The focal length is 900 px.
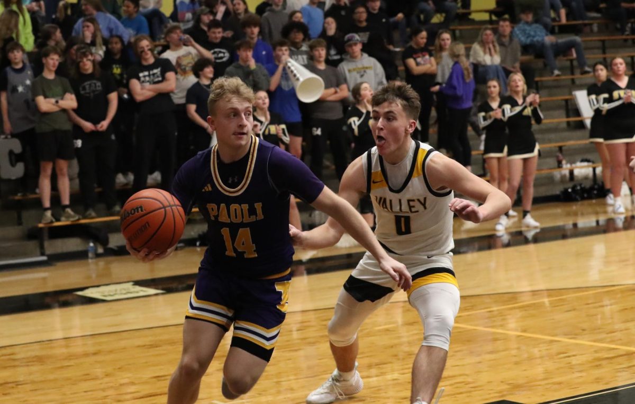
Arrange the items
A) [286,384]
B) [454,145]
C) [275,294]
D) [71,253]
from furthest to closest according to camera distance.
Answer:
[454,145] → [71,253] → [286,384] → [275,294]

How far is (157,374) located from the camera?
234 inches

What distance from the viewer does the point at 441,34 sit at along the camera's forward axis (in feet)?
46.0

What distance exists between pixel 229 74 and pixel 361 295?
21.7 feet

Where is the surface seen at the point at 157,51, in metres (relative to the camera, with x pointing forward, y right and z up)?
(13.35, -2.38, 2.25)

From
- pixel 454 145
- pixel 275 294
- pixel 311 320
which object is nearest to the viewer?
pixel 275 294

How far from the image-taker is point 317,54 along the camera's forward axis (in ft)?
39.7

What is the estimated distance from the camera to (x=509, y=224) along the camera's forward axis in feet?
41.4

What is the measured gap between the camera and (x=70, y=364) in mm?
6309

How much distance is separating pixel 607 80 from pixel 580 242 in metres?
2.97

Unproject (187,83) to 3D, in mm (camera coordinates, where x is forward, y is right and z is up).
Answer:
(11734, -1707, 1544)

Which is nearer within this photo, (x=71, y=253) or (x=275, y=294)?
(x=275, y=294)

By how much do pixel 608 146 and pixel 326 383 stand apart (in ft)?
28.4

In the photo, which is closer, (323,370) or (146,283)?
(323,370)

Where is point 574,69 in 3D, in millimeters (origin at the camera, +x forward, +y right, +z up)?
(18266, 5234, 2695)

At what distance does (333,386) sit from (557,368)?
1431 mm

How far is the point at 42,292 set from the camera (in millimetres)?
9203

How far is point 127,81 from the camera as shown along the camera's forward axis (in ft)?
37.2

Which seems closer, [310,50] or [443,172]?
[443,172]

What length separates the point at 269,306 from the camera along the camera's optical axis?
443 cm

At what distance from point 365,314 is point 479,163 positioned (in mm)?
10313

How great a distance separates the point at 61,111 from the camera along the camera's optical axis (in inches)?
427

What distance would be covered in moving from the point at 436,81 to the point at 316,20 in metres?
2.08
